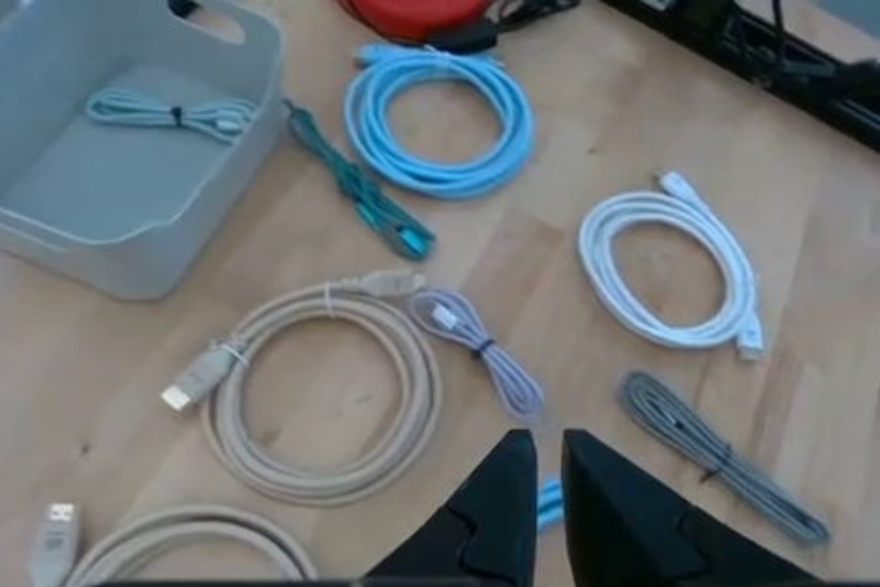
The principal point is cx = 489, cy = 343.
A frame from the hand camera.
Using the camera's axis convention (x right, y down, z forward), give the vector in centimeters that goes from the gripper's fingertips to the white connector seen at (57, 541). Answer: (-23.8, 8.5, 20.8)
